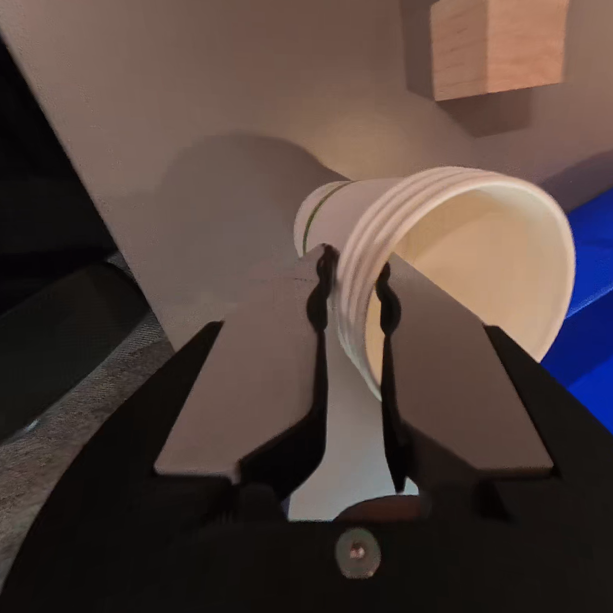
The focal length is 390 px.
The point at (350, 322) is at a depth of 12.8 cm.
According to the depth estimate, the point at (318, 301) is 10.5 cm from the camera.
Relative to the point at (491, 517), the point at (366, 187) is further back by 10.3 cm.
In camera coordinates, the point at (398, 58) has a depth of 21.2 cm.
